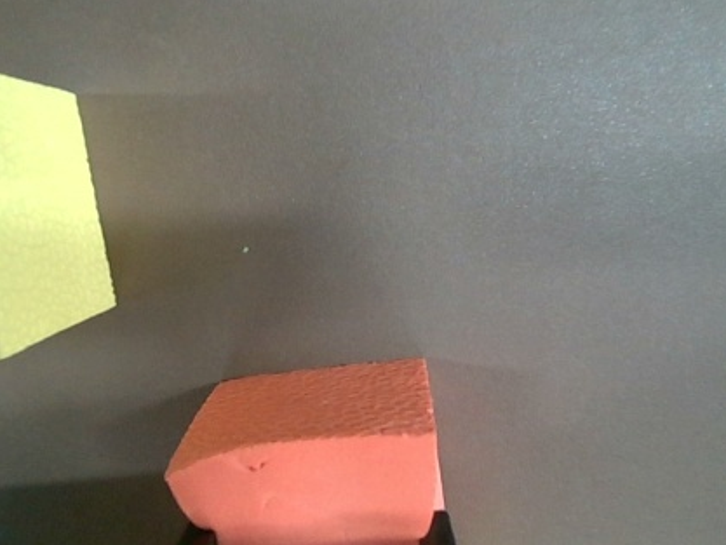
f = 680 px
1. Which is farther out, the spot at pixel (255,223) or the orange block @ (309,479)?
spot at pixel (255,223)
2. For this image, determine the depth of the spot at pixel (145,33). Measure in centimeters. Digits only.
18.6
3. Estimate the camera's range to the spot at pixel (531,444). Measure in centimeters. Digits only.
19.7
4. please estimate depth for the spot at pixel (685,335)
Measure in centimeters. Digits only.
19.1
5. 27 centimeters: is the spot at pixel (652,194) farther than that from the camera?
Nope
